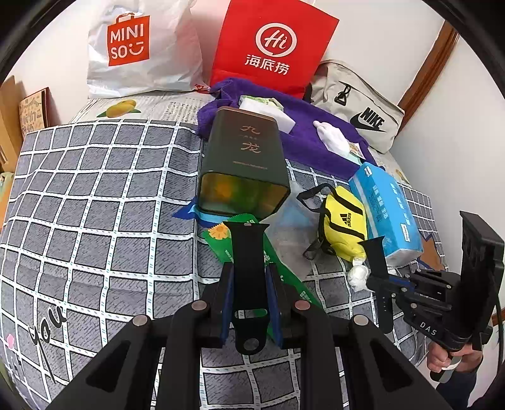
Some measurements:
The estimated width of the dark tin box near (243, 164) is 3.0 inches.
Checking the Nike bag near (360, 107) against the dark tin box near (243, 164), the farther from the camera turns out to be the Nike bag.
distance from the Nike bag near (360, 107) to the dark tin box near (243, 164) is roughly 17.4 inches
